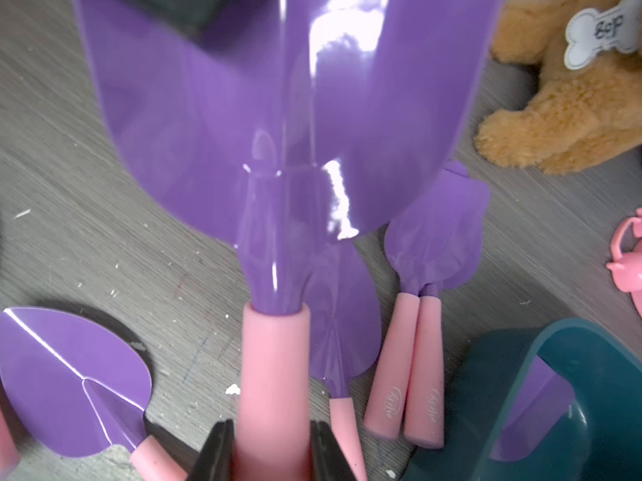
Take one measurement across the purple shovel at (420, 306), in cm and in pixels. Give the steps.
Physical span ≈ 20.4 cm
Endpoints: (395, 437), (449, 163)
Span in the image = √((449 - 395)² + (437 - 163)²) = 279 px
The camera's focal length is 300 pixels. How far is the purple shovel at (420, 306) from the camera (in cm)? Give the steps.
Depth = focal length · physical span / span in the image = 300 · 20.4 / 279 = 21.9 cm
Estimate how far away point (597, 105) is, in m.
0.235
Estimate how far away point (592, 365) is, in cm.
22.3
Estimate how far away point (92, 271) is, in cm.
20.9
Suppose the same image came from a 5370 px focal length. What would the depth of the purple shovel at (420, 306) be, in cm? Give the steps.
Depth = focal length · physical span / span in the image = 5370 · 20.4 / 279 = 392.6 cm
